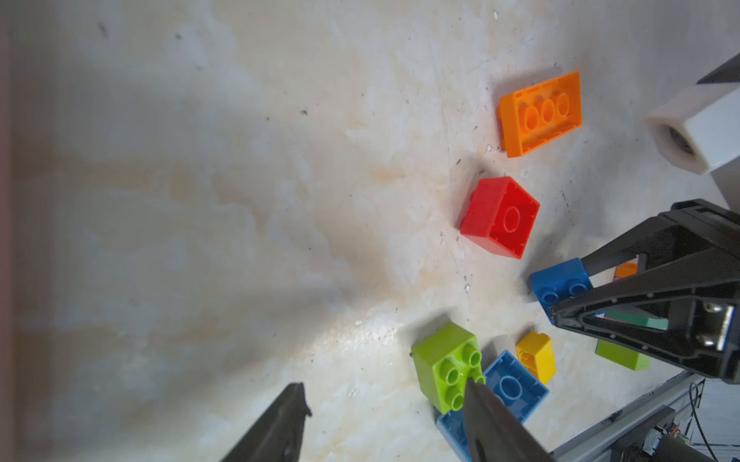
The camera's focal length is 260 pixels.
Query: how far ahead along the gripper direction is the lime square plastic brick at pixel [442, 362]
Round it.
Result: about 3 centimeters
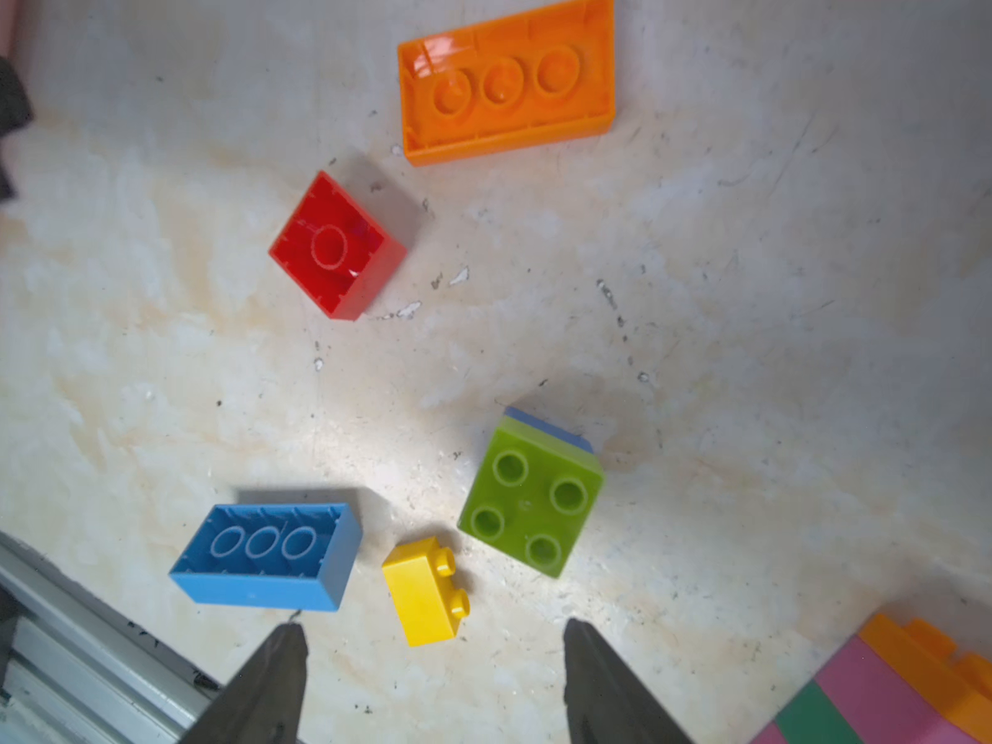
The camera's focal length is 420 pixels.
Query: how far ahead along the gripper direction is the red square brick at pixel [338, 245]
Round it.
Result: about 8 centimeters
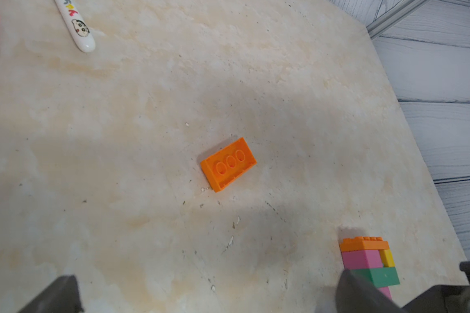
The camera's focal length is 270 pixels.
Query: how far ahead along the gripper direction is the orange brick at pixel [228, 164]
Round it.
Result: about 17 centimeters
